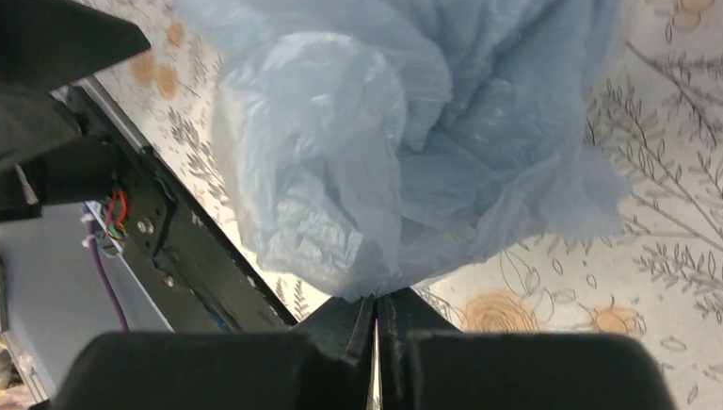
Query: Tell me whether point (55, 372) is closer to the camera than point (368, 331).
Result: no
Query: How far is point (589, 69) away from point (39, 285)? Give it in cm.
Result: 71.8 centimeters
Query: I need the depth offset of point (21, 382) relative to point (107, 187), please. Give it in cm.
Result: 33.0 centimeters
Query: What's the camera's distance to point (211, 177)? Give it in cm.
Result: 32.8 centimeters
Query: So which is further, point (39, 285) or point (589, 69)?
Result: point (39, 285)
Query: How far from point (107, 187) is point (368, 331)? Give it in cm.
Result: 38.8 centimeters
Query: Tell me the distance between point (21, 382) and point (211, 177). Give it in cm.
Result: 69.0 centimeters
